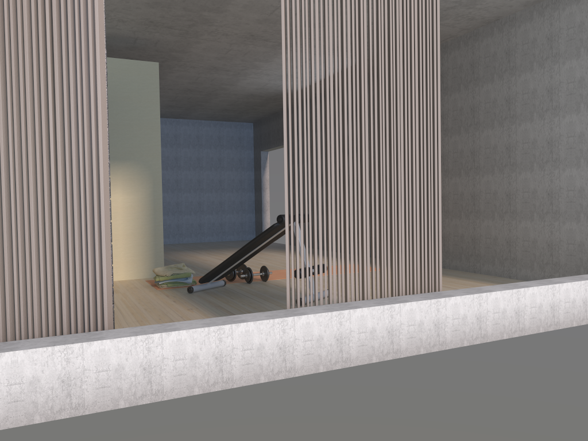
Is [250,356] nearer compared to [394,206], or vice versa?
[250,356]

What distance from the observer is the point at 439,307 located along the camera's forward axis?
3.01 m

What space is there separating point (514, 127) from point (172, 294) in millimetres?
3862

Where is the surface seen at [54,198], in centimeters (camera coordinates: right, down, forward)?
(-108, -10, 230)

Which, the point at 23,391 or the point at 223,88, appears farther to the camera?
the point at 223,88

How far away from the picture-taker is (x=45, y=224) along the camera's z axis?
2.29 m

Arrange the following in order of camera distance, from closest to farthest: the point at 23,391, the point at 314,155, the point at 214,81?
the point at 23,391, the point at 314,155, the point at 214,81

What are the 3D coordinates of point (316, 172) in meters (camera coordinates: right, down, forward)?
(0.41, -0.87, 9.26)

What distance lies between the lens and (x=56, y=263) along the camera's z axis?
231 cm

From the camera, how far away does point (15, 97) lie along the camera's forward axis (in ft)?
7.29

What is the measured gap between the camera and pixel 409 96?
10.3 ft

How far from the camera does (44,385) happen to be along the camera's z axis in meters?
2.11

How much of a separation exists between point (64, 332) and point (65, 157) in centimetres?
80

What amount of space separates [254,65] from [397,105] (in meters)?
4.36

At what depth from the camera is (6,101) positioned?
223 cm

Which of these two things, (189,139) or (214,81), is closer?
(214,81)

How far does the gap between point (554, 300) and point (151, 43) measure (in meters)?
5.06

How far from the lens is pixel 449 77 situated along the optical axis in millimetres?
6146

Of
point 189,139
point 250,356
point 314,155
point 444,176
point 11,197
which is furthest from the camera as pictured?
point 189,139

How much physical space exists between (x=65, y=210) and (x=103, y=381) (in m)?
0.79

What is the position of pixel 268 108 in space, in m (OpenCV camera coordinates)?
(-0.52, -2.26, 10.28)

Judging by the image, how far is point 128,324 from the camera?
363 centimetres

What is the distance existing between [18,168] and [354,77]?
183 centimetres
